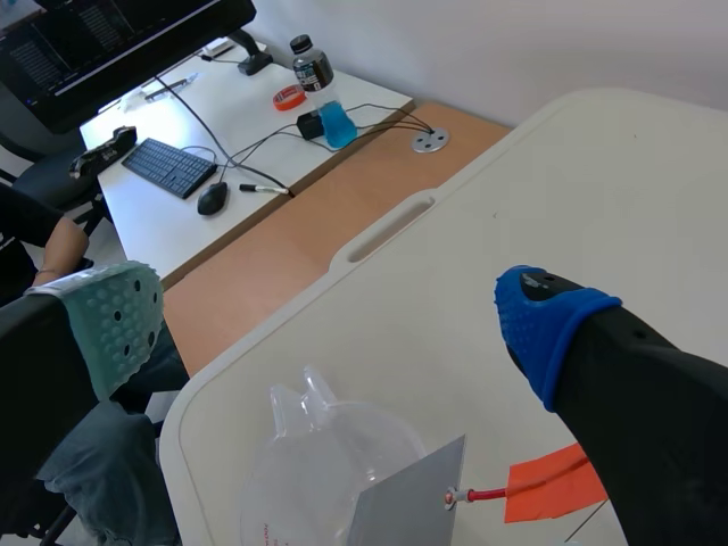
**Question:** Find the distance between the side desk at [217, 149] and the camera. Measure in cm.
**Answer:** 111 cm

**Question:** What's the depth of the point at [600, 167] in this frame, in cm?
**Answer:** 39 cm

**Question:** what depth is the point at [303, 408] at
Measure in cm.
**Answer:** 24 cm

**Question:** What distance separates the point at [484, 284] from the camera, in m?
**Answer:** 0.35 m

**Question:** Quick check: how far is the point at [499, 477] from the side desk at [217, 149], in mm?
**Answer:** 1054 mm

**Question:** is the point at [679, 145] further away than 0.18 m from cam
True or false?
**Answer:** true

